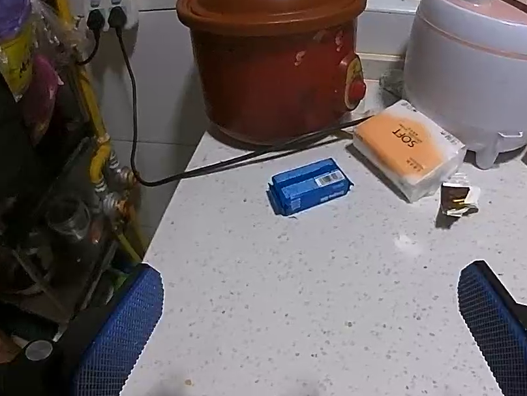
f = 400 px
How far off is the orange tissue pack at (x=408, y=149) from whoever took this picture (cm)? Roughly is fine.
It's 45cm away.
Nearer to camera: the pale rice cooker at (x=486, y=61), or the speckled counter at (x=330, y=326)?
The speckled counter sits closer.
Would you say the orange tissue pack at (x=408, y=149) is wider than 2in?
Yep.
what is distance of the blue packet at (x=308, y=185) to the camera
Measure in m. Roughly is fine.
Roughly 0.43m.
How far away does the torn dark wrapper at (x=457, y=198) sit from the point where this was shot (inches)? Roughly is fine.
Somewhere near 17in.
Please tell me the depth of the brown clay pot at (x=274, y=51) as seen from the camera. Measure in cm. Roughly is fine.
41cm from the camera.
